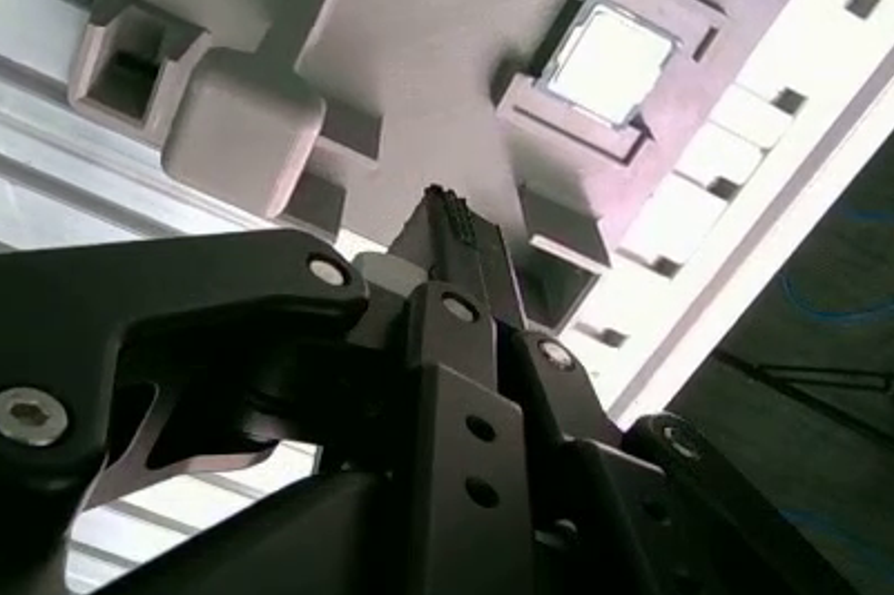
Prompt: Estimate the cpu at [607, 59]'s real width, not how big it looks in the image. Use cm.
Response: Looks like 3.4 centimetres.

